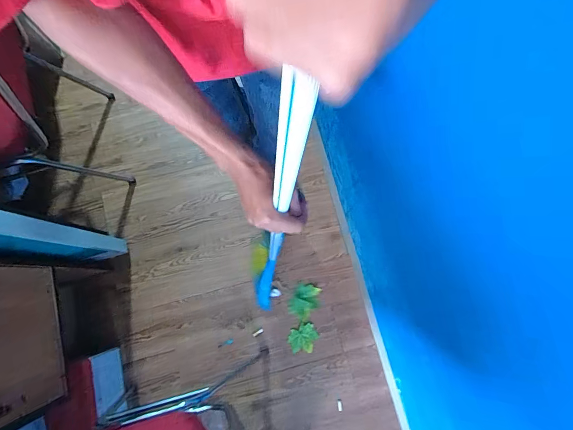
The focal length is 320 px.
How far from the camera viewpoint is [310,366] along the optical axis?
1.160 metres

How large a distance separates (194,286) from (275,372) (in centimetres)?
44.5

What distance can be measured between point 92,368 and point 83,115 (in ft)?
3.316

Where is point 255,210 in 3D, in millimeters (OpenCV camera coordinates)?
(-39, -6, 405)

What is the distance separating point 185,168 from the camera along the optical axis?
1314mm

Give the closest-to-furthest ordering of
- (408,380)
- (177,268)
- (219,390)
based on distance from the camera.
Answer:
(408,380)
(219,390)
(177,268)

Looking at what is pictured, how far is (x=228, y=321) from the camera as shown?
47.56 inches

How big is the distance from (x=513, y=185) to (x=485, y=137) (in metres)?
0.095

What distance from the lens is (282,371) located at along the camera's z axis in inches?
45.61

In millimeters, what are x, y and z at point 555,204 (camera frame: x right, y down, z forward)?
(374, -15, 441)

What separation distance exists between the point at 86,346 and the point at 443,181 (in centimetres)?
131.9

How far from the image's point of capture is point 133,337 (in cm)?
118.8

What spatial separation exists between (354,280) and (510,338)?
2.261ft

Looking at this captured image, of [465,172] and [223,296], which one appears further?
[223,296]

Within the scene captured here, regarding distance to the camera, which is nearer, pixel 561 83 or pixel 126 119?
pixel 561 83

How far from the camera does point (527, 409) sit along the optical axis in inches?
20.14

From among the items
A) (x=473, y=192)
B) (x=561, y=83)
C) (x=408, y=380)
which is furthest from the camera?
(x=408, y=380)

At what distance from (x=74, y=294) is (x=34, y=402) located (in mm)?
584

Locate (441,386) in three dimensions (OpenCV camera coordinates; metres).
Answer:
(0.334, 0.370, 0.683)

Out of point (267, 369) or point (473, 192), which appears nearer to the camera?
point (473, 192)

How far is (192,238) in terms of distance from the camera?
127.2cm

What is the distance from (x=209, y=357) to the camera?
46.44 inches

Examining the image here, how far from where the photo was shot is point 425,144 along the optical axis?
660mm
